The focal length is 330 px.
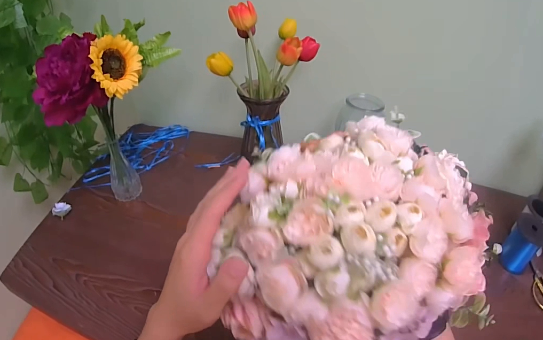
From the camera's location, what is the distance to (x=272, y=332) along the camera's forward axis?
235 mm

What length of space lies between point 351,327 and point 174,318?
0.143 meters

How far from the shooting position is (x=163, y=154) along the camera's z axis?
0.788 m

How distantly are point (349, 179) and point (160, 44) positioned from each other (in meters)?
0.449

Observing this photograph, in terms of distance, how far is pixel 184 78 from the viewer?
3.024 ft

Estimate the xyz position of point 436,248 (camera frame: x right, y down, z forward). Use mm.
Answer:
(122, 57, 216)

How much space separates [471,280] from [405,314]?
6.4 centimetres

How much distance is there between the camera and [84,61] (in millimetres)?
410

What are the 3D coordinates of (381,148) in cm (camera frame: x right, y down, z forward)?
(8.6, -1.7, 24.9)

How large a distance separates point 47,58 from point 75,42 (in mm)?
58

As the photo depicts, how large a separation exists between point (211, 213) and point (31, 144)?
0.737 m

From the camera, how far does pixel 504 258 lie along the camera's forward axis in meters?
0.530

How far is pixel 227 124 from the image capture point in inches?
35.68

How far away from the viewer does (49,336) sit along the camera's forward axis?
668 millimetres

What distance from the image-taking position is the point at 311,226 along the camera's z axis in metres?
0.226

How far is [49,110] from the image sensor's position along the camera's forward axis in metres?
0.417

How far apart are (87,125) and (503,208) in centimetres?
111.9

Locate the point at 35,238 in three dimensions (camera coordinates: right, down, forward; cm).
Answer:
(-51.3, 13.9, 56.8)
